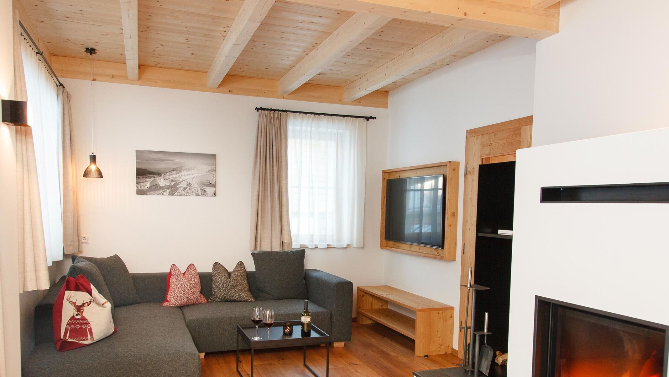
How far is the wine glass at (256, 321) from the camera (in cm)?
374.4
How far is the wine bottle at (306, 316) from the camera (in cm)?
385.7
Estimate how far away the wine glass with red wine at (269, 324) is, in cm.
377.0
